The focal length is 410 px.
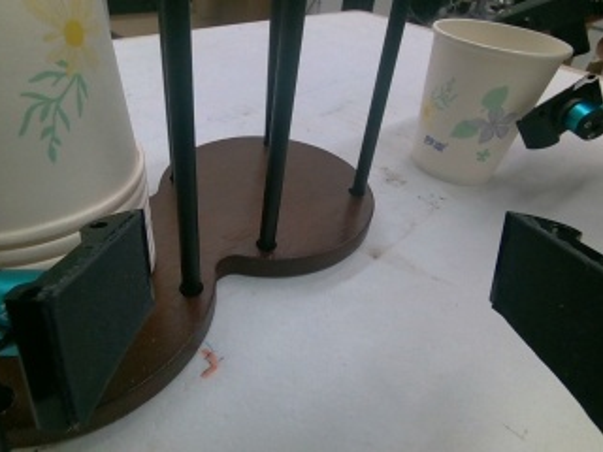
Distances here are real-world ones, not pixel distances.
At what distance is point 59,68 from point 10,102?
1.3cm

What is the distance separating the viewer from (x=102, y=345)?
0.239 ft

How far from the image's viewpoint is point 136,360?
0.124 m

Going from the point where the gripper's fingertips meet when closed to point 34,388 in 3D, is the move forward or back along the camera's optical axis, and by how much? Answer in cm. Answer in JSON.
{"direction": "back", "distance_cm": 5.3}

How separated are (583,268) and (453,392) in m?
0.086

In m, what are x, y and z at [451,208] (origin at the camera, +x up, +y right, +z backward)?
(0.010, 0.084, -0.233)

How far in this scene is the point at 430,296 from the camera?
0.176 metres

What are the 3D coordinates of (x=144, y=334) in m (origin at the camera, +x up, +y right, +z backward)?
(-0.035, -0.052, -0.132)

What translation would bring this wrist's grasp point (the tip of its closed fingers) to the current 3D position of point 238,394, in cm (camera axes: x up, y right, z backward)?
(-4.7, -2.5, -1.6)

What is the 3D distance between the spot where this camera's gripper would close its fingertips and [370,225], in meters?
0.102

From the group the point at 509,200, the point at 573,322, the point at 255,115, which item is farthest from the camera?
the point at 255,115

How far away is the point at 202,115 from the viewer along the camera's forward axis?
0.949ft

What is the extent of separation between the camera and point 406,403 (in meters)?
0.136

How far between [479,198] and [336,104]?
0.143 metres

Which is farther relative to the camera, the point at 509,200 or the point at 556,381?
the point at 509,200

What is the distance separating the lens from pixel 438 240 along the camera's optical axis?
8.22 inches

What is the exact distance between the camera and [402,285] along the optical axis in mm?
179

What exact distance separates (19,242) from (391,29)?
14.5cm

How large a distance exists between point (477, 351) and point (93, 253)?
5.55 inches

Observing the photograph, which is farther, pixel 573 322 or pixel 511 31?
pixel 511 31

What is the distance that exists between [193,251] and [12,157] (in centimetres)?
6.0

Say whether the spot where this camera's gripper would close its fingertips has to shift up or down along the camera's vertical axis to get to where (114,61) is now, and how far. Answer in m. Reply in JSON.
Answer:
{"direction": "up", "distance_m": 0.052}

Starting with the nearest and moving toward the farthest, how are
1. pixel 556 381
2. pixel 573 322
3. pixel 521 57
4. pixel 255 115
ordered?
pixel 573 322 → pixel 556 381 → pixel 521 57 → pixel 255 115

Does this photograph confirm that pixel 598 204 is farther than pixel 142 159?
Yes

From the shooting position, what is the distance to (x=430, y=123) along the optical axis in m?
0.248

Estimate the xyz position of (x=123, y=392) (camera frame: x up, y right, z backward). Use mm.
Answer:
(-49, -52, -116)

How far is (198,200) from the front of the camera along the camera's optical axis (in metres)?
0.192
